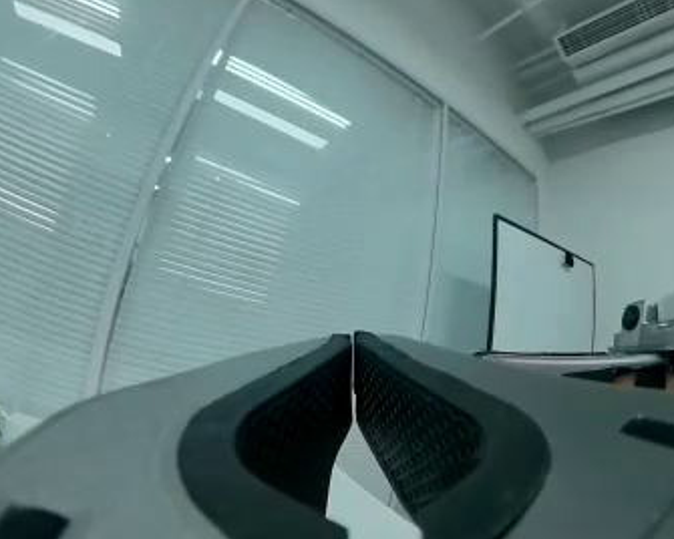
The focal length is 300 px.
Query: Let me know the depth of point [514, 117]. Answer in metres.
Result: Roughly 1.83 metres.
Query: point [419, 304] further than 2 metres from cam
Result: No
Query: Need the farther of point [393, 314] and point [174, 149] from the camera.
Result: The more distant is point [393, 314].
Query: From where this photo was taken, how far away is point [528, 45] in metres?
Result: I'd say 1.77 metres.
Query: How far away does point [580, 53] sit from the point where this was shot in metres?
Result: About 1.26 metres.
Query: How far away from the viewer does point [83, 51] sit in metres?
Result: 0.59 metres from the camera.
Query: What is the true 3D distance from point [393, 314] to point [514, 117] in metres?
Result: roughly 1.74 metres
